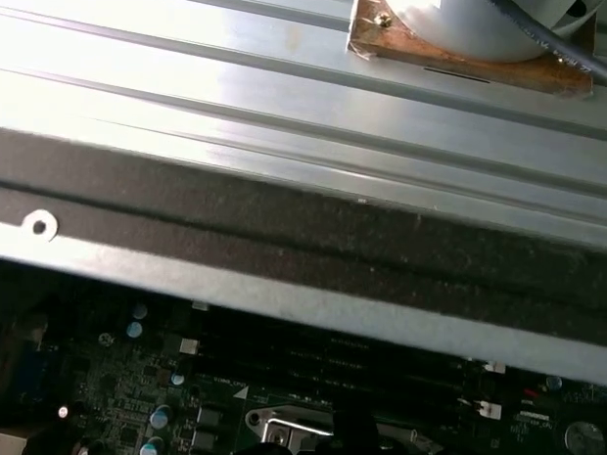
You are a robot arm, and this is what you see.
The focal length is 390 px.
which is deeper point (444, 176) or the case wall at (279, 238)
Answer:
Point (444, 176)
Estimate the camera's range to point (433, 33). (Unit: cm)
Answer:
24.3 centimetres
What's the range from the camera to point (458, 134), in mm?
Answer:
247 millimetres
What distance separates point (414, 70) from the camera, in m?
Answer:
0.254 metres
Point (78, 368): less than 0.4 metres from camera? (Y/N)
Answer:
Y
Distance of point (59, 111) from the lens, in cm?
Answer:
24.2 centimetres
